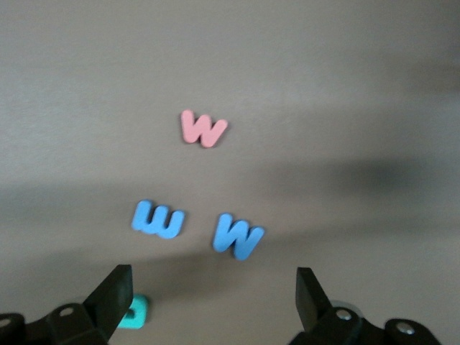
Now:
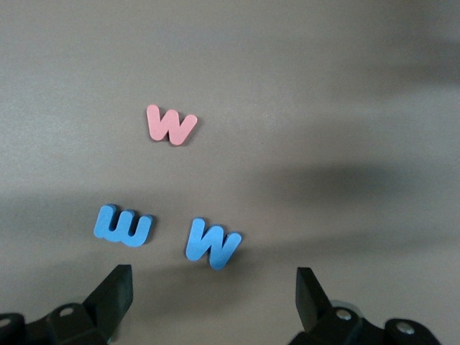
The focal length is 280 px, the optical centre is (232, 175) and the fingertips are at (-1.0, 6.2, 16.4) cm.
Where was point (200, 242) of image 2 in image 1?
[226, 235]
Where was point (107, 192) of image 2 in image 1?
[143, 189]
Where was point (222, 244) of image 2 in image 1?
[246, 238]
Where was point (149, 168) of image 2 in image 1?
[182, 168]
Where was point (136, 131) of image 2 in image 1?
[170, 133]
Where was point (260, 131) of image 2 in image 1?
[282, 135]
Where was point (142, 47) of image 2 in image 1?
[177, 56]
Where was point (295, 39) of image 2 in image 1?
[316, 51]
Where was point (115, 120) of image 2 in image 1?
[151, 123]
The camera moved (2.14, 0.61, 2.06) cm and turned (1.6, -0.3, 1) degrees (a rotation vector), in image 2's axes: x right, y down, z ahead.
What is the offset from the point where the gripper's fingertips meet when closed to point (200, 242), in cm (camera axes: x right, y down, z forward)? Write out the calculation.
Match in image 1: (226, 235)
Lens distortion: small
Corrected for the turn = (226, 235) rotated by (-1.6, 0.3, -1) degrees = (229, 243)
Shift in x = 229 - 200 = 29 px
Pixels from centre = 229 - 232 = -3 px
Depth = (focal length * move right - pixels from centre * move ahead) / shift = (280 * 2.14 - (-3) * 2.06) / 29 = (599.2 - (-6.18)) / 29 = 605.38 / 29 = 20.9 cm
Right of the camera = (x - centre x) * depth / focal length = (200 - 232) * 20.9 / 280 = -2.4 cm
Down from the camera = (y - centre y) * depth / focal length = (242 - 175) * 20.9 / 280 = 5.0 cm
From the fingertips = (right, down, depth) - fingertips = (-2.4, 5.0, 20.9) - (-1.0, 6.2, 16.4) = (-1.4, -1.2, 4.5) cm
Between the fingers? no
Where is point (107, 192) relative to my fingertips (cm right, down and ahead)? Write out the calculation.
Match in image 1: (143, 189)
Lens distortion: small
Corrected for the turn = (143, 189) rotated by (-1.6, 0.3, -1) degrees = (145, 198)
Shift in x = 145 - 107 = 38 px
Pixels from centre = 145 - 232 = -87 px
Depth = (focal length * move right - pixels from centre * move ahead) / shift = (280 * 2.14 - (-87) * 2.06) / 38 = (599.2 - (-179.22)) / 38 = 778.42 / 38 = 20.5 cm
Right of the camera = (x - centre x) * depth / focal length = (107 - 232) * 20.5 / 280 = -9.2 cm
Down from the camera = (y - centre y) * depth / focal length = (192 - 175) * 20.5 / 280 = 1.2 cm
From the fingertips = (right, down, depth) - fingertips = (-9.2, 1.2, 20.5) - (-1.0, 6.2, 16.4) = (-8.2, -5.0, 4.1) cm
Between the fingers? no
